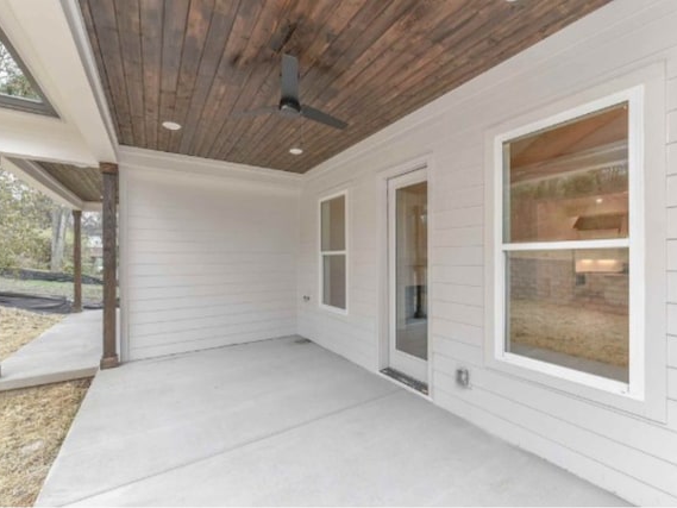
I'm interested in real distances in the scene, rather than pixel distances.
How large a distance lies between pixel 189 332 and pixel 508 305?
4091 mm

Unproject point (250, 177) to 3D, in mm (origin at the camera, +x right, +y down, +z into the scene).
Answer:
(-1347, -1169, 5207)

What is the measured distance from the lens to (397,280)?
149 inches

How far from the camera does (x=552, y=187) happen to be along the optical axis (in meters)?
2.30

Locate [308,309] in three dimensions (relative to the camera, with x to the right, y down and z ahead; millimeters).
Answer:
(-465, 881, 5319)

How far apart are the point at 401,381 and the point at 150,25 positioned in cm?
355

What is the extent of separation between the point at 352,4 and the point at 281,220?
387 cm

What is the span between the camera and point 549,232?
7.46ft

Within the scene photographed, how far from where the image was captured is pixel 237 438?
8.19 ft

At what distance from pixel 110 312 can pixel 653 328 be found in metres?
5.04

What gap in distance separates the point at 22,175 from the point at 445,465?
625 cm

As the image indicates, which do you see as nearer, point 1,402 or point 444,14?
point 444,14

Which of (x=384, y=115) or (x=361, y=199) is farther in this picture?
(x=361, y=199)

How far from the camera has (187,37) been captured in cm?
219

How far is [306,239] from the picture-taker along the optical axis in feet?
17.9

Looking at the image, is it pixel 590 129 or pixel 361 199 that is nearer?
pixel 590 129

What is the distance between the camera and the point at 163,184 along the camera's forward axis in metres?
4.62

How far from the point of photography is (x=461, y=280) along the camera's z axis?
9.13ft

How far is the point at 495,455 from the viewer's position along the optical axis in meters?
2.24

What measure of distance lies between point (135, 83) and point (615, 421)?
4.06m

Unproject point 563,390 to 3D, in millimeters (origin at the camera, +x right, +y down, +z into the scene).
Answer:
(1410, 857, 2072)

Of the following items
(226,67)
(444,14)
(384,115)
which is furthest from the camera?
(384,115)

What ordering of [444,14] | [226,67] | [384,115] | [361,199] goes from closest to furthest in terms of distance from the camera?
[444,14] < [226,67] < [384,115] < [361,199]
